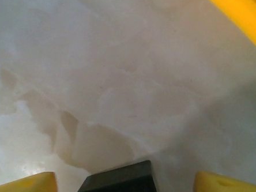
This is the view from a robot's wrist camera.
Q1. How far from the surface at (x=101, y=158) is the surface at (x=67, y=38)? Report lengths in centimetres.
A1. 5.8 cm.

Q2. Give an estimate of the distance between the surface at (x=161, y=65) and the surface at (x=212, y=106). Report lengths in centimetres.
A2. 3.0 cm.

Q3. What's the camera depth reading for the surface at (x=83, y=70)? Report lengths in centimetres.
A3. 10.6 cm.

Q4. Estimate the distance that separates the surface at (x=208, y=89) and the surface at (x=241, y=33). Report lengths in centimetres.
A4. 2.9 cm.

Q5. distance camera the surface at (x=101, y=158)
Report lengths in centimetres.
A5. 10.6 cm.

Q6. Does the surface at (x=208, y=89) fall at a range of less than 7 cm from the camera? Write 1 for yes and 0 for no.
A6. 0

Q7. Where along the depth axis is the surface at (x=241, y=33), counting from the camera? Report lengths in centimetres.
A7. 10.1 cm.

